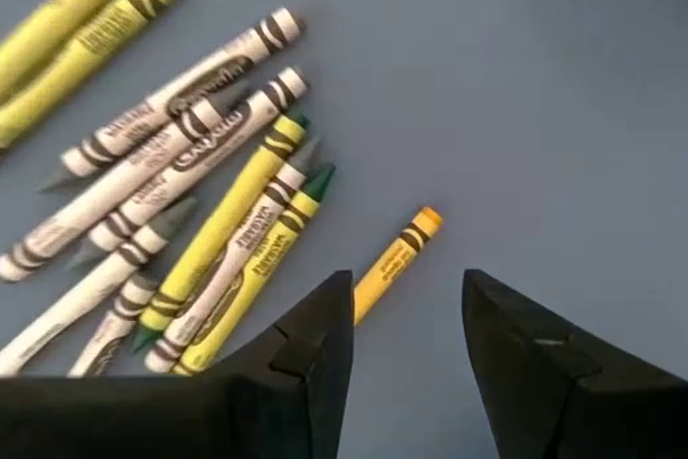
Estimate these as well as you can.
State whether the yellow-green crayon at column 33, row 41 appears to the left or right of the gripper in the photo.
Left
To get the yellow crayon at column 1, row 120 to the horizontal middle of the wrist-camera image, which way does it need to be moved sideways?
Right
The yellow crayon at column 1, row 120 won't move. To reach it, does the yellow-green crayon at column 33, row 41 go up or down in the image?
Down
